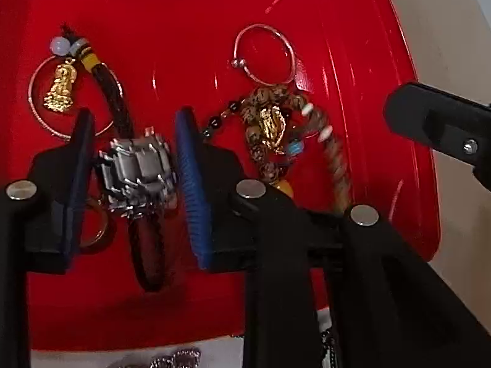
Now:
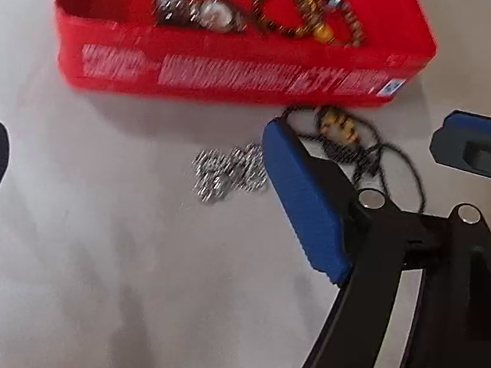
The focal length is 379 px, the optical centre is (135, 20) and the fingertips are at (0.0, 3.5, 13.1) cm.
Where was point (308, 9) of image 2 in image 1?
[267, 155]
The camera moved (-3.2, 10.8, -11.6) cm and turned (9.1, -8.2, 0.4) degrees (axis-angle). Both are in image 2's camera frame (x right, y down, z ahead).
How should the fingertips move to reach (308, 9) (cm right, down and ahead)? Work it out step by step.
In image 1: (267, 155)
Lens distortion: significant, but it mostly cancels in the depth
With the camera's turn undone = (267, 155) rotated by (-9.1, 8.2, -0.4) degrees = (346, 238)
Parallax in y = 238 − 9 = 229 px
Pixels from centre = 238 − 20 = 218 px
Depth = (focal length × move down − pixels from centre × move ahead) / parallax = (379 × 10.8 − 218 × (-11.6)) / 229 = (4093.2 − (-2528.8)) / 229 = 6622 / 229 = 28.9 cm
Right of the camera ≈ 14.2 cm
Down from the camera ≈ -0.9 cm
Offset = (right, down, depth) − fingertips = (14.2, -0.9, 28.9) − (0.0, 3.5, 13.1) = (14.2, -4.4, 15.8) cm
Between the fingers? no
